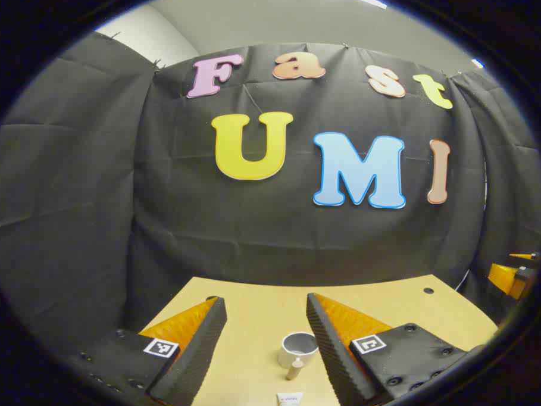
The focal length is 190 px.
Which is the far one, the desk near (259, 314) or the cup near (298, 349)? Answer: The desk.
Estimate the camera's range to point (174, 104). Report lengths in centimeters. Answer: Roughly 83.0 centimeters.
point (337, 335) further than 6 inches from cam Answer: No.
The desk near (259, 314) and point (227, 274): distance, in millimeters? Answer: Roughly 304 millimeters.
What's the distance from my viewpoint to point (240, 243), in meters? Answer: Roughly 0.775 meters.
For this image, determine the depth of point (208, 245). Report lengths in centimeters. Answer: Roughly 79.1 centimeters.
